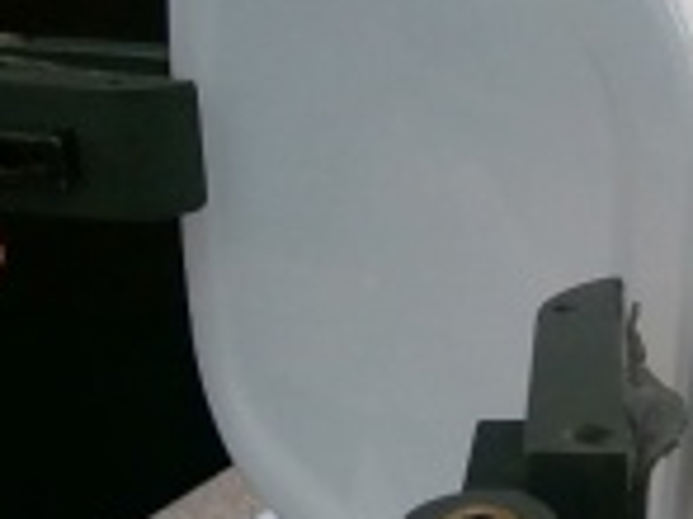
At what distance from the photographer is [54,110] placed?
0.620 ft

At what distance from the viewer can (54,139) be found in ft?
0.615

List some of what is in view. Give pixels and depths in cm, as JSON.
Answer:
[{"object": "container", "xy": [431, 139], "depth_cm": 15.6}]

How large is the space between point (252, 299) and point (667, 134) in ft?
0.400

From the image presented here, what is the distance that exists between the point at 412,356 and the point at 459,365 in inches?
0.45

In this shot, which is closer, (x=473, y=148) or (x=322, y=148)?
(x=473, y=148)

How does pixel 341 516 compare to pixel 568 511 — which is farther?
pixel 341 516

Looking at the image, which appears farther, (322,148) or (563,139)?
(322,148)

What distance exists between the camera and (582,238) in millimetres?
123

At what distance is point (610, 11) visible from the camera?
0.105 meters

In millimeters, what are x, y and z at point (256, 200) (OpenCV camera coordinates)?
(-15, -11, 198)

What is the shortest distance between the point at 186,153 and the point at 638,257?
10.2cm

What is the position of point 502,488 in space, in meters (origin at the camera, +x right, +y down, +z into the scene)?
(0.012, 0.018, 0.080)

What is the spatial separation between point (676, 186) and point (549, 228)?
3.3cm

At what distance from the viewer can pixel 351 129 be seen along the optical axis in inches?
6.80

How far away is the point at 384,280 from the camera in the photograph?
0.176m

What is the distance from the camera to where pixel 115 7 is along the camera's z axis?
1.284m

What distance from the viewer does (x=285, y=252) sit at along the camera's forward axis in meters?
0.196
